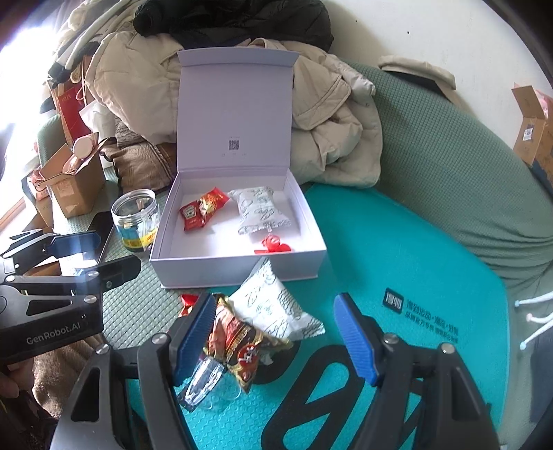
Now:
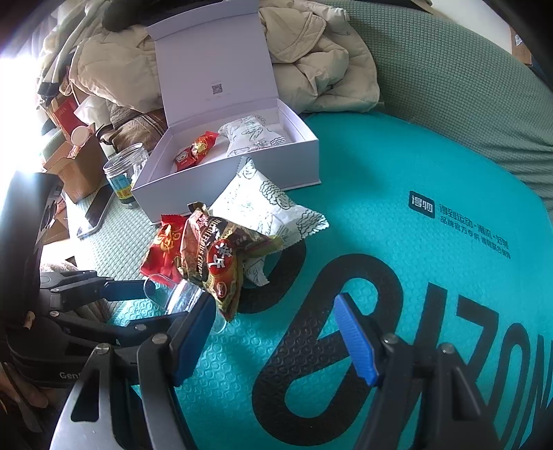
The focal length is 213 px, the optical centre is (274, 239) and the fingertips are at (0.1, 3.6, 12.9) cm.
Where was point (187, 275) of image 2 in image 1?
[213, 356]
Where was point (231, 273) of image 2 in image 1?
[254, 365]
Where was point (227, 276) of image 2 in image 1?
[252, 367]
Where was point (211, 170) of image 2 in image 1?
[231, 260]
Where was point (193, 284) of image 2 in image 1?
[216, 362]
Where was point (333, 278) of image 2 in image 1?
[318, 362]
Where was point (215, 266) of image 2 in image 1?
[244, 361]
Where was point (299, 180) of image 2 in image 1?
[300, 274]
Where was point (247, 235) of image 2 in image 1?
[270, 342]
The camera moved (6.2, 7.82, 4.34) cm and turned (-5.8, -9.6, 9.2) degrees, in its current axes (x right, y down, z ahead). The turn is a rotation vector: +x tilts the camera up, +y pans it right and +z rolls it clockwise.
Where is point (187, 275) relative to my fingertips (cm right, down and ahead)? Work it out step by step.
In image 1: (213, 356)
Lens distortion: large, but it mostly cancels out here
Corrected for the turn = (213, 356) rotated by (5.8, 9.6, -9.2) degrees = (268, 332)
Parallax in x = 268 - 187 = 81 px
Pixels from centre = 268 - 274 = -6 px
Depth = (focal length * move right - pixels from centre * move ahead) / parallax = (213 * 6.2 - (-6) * 4.34) / 81 = (1320.6 - (-26.04)) / 81 = 1346.64 / 81 = 16.6 cm
Right of the camera: about -7.3 cm
Down from the camera: about 3.0 cm
Offset = (right, down, depth) - fingertips = (-7.3, 3.0, 16.6) - (0.1, 3.6, 12.9) = (-7.4, -0.6, 3.7) cm
Between the fingers? no
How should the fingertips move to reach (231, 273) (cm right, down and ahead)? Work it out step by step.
In image 1: (254, 365)
Lens distortion: large, but it mostly cancels out here
Corrected for the turn = (254, 365) rotated by (5.8, 9.6, -9.2) degrees = (308, 337)
Parallax in x = 308 - 231 = 77 px
Pixels from centre = 308 - 274 = 34 px
Depth = (focal length * move right - pixels from centre * move ahead) / parallax = (213 * 6.2 - 34 * 4.34) / 77 = (1320.6 - 147.56) / 77 = 1173.04 / 77 = 15.2 cm
Right of the camera = (x - centre x) * depth / focal length = (231 - 274) * 15.2 / 213 = -3.1 cm
Down from the camera = (y - centre y) * depth / focal length = (273 - 239) * 15.2 / 213 = 2.4 cm
Offset = (right, down, depth) - fingertips = (-3.1, 2.4, 15.2) - (0.1, 3.6, 12.9) = (-3.2, -1.2, 2.3) cm
Between the fingers? no
